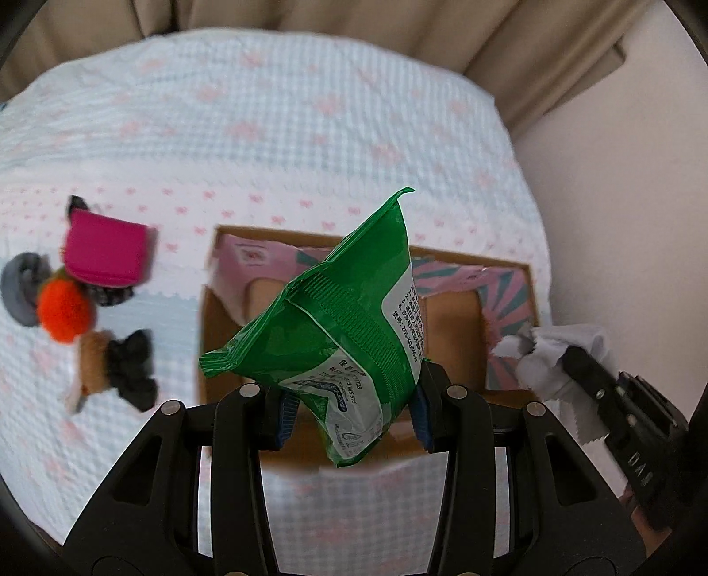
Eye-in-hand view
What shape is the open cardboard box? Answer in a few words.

Rectangular

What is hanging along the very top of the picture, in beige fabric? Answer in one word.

Curtain

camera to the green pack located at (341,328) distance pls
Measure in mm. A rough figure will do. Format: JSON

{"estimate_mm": 73}

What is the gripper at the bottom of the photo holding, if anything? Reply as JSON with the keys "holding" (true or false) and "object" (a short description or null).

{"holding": true, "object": "green plastic packet with white labels"}

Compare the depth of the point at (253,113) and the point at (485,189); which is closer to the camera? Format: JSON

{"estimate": "point at (253,113)"}

